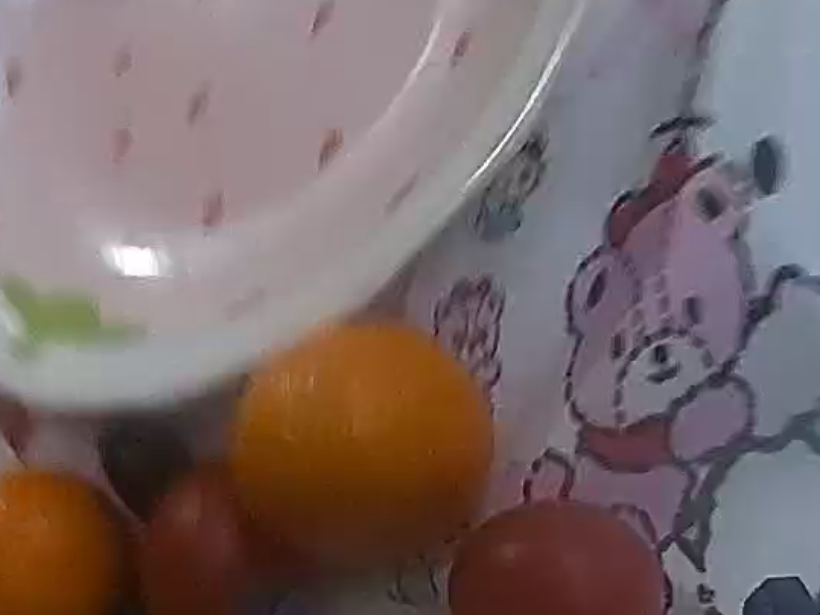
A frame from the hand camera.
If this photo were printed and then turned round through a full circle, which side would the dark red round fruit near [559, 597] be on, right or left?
right
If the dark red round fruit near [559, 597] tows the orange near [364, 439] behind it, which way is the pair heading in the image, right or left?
right
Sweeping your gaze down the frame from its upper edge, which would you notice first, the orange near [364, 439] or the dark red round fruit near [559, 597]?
the orange
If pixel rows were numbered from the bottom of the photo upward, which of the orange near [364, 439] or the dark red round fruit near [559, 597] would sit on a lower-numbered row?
the dark red round fruit
